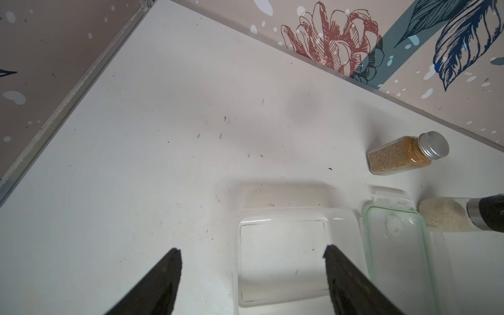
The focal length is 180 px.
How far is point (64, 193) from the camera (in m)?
0.261
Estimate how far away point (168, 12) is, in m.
0.398
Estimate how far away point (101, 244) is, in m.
0.252
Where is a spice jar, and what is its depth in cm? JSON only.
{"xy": [408, 153], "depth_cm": 30.6}
